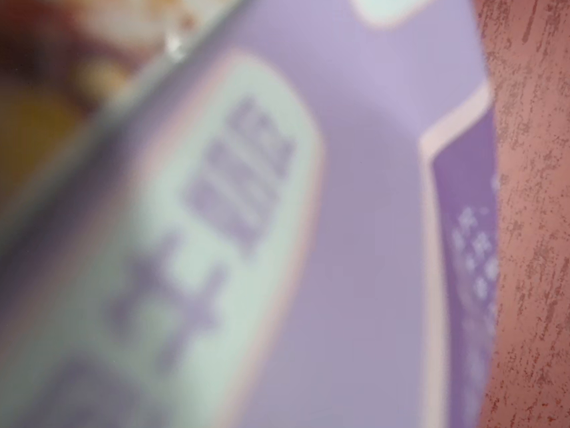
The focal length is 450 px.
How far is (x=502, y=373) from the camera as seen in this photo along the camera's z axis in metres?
0.639

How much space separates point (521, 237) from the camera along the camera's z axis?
0.604 metres

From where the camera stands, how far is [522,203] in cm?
59.5

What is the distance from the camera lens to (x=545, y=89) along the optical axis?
0.571m

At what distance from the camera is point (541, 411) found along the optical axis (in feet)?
2.142

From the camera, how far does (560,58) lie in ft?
1.856

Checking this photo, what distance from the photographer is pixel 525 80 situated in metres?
0.568
